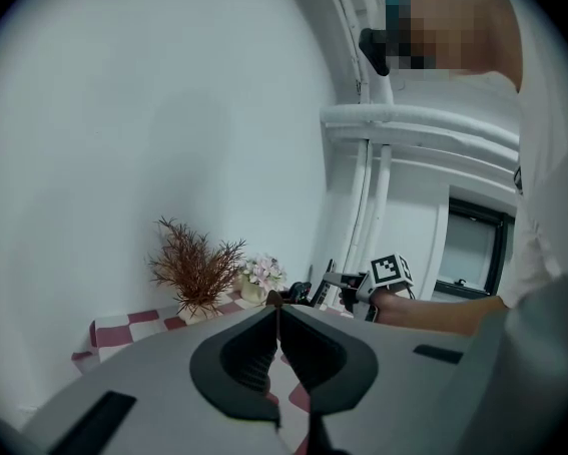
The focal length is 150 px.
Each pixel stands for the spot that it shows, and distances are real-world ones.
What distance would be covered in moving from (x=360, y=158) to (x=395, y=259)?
1.21 metres

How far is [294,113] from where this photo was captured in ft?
2.43

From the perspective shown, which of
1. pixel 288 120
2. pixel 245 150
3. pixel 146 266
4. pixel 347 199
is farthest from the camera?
pixel 347 199

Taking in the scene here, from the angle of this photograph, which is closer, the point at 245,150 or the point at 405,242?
the point at 245,150

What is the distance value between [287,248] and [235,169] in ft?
1.97

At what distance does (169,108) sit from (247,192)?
382mm

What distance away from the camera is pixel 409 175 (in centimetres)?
114.4

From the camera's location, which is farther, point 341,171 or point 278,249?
point 341,171

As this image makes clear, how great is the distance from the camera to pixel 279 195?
77.9 cm

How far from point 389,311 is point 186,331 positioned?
0.33 meters

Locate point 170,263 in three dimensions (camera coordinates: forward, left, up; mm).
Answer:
(329, 294, -91)

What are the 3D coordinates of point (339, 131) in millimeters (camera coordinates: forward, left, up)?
(1163, -482, 833)

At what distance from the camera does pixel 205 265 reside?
1.218ft

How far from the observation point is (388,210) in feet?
3.97

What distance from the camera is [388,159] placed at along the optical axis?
1072mm

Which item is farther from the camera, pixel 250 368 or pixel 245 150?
pixel 245 150

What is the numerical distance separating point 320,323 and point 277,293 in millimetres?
390

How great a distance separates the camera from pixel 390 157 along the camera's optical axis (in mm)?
1077

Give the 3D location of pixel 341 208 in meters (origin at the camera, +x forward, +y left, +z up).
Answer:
(1.437, -0.560, 0.184)

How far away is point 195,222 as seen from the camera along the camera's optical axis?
0.41 meters

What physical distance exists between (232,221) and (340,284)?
413 millimetres

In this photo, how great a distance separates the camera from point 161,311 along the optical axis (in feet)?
1.09

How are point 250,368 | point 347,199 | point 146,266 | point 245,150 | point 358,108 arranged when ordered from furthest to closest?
1. point 347,199
2. point 358,108
3. point 245,150
4. point 146,266
5. point 250,368
